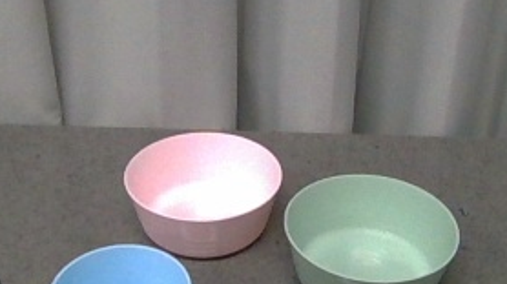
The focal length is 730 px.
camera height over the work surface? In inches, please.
13.9

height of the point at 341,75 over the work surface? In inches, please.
2.3

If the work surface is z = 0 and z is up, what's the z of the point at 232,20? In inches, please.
4.3

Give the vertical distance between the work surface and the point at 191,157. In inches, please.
1.2

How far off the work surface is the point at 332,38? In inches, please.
3.8

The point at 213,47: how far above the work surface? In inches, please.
3.4

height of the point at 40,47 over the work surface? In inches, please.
3.3

